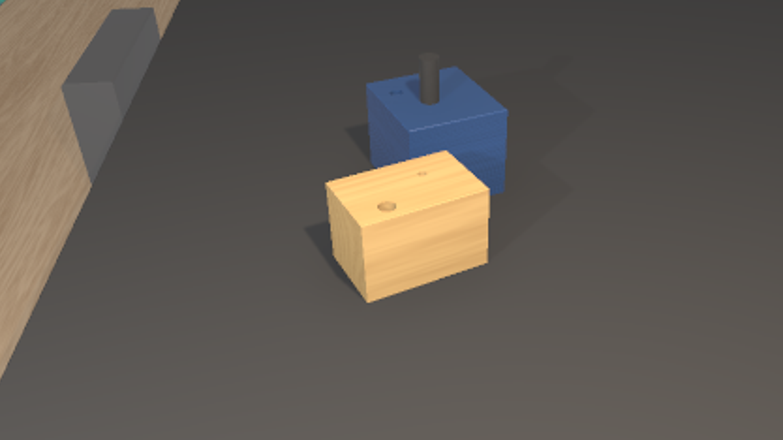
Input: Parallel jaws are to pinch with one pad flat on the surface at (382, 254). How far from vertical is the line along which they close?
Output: Roughly 90°
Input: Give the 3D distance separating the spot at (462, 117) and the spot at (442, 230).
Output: Roughly 96 mm
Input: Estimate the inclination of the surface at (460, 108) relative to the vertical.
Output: Roughly 90°
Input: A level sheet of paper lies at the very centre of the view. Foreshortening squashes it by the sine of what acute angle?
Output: Roughly 34°
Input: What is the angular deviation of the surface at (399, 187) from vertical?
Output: Roughly 90°
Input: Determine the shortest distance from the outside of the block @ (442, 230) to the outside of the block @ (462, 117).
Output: Roughly 17 mm
